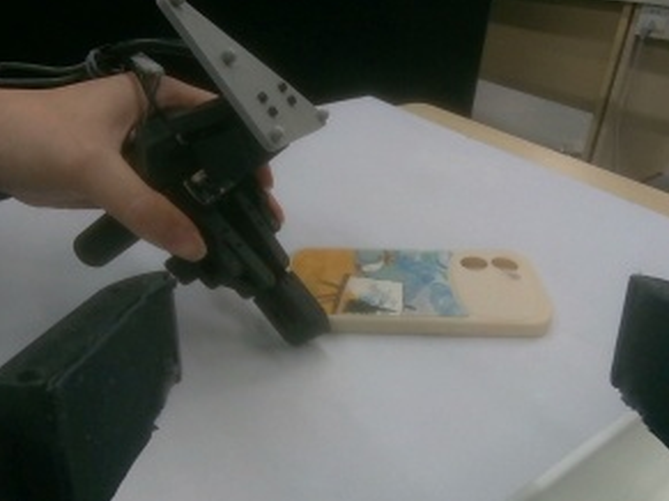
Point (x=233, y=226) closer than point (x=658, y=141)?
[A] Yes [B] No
[A] Yes
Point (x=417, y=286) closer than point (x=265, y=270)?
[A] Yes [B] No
[B] No
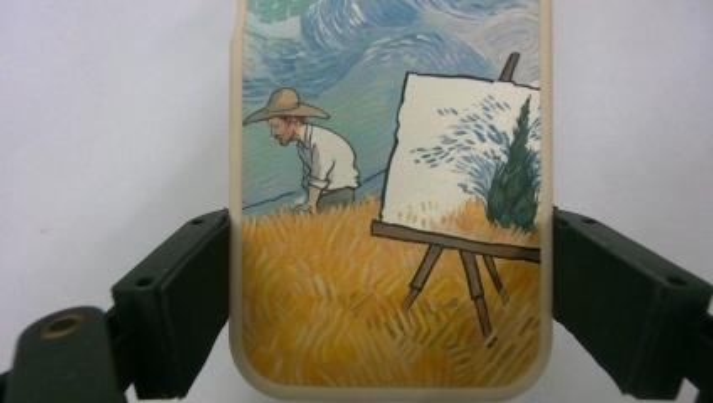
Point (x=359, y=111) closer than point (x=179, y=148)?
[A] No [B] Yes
[B] Yes
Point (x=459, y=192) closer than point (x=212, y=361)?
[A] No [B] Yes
[B] Yes
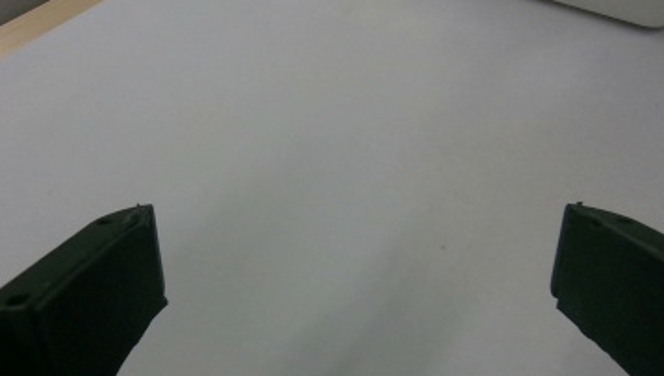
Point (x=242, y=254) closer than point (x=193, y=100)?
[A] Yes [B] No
[A] Yes
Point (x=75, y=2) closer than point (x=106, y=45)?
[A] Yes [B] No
[B] No
